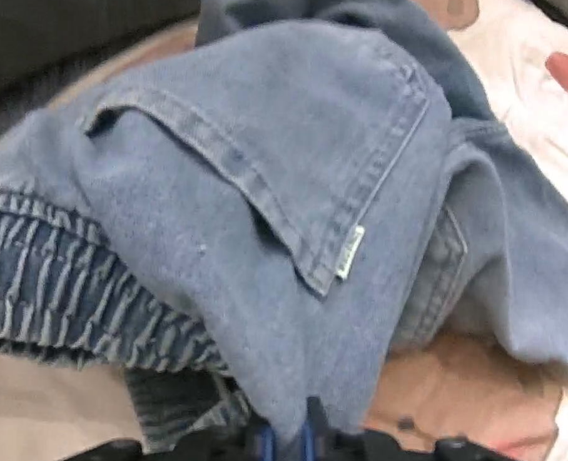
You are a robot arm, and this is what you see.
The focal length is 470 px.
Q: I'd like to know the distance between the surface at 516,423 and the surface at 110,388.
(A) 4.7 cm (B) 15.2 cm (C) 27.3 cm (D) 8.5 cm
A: (C) 27.3 cm
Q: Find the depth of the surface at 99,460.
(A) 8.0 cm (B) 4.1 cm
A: (A) 8.0 cm
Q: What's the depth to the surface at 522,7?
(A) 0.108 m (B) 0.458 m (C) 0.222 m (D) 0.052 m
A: (B) 0.458 m
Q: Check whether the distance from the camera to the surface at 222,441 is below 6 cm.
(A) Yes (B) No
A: (B) No
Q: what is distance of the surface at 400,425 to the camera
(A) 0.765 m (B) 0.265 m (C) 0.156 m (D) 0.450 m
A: (B) 0.265 m
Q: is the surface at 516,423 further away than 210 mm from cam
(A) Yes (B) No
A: (A) Yes
